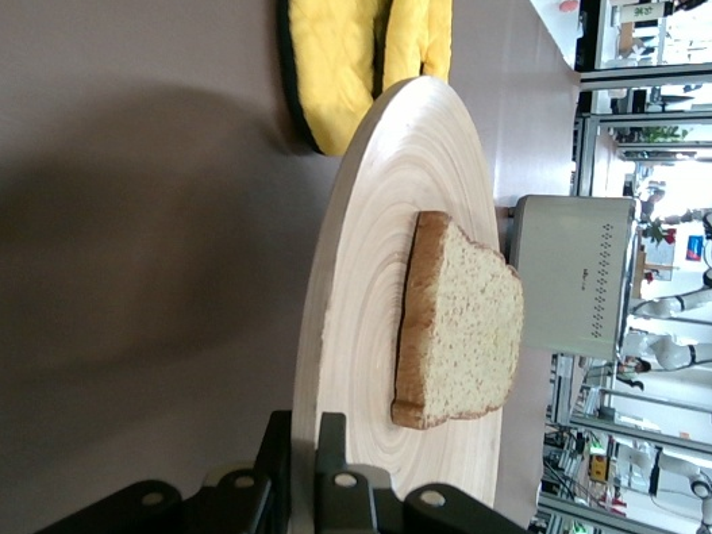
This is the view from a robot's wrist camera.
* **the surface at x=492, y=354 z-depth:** 0.343 meters
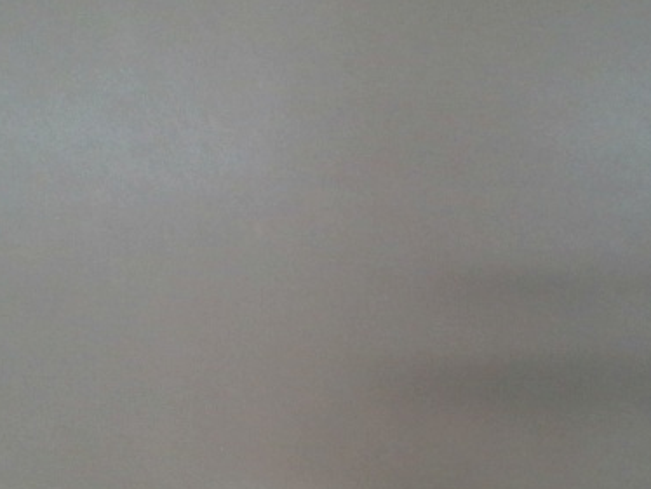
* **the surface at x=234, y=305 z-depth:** 0.622 meters
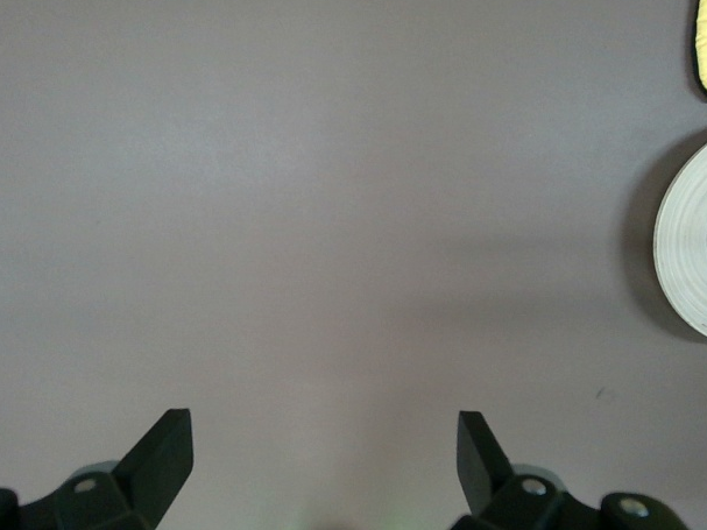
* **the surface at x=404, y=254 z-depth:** 0.619 meters
